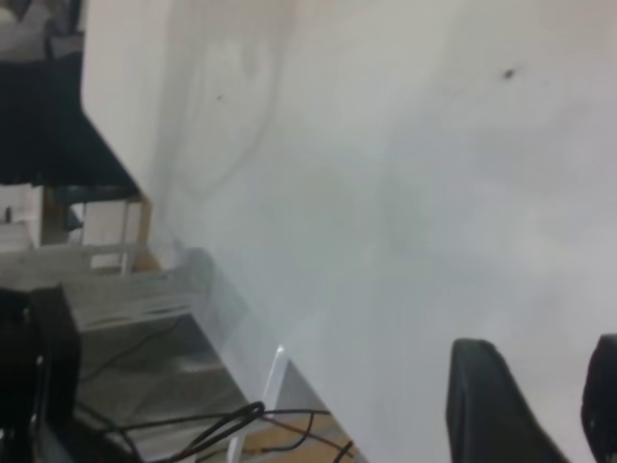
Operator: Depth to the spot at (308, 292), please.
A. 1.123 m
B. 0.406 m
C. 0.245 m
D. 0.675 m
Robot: B
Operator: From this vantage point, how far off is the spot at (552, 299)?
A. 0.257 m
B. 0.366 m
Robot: A
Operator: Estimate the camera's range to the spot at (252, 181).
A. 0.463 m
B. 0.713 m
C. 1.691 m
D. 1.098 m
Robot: A
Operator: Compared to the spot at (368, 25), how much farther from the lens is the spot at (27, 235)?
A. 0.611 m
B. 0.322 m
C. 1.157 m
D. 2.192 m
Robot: D
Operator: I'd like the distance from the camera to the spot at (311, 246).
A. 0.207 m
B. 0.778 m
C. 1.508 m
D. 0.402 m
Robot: D
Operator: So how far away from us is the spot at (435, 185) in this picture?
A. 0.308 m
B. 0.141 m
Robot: A
